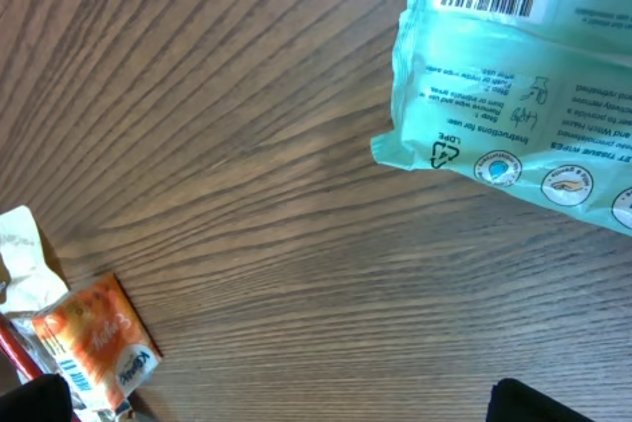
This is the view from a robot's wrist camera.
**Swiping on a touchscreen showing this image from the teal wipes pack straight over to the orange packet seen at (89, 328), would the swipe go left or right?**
left

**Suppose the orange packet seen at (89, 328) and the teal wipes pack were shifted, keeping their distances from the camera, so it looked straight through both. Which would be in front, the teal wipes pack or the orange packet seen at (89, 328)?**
the teal wipes pack

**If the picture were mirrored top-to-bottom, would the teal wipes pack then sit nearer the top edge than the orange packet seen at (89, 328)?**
no

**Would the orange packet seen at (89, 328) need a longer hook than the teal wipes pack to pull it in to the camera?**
yes

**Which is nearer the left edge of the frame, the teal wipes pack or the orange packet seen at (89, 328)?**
the orange packet

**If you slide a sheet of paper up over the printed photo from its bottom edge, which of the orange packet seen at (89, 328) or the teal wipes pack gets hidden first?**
the orange packet

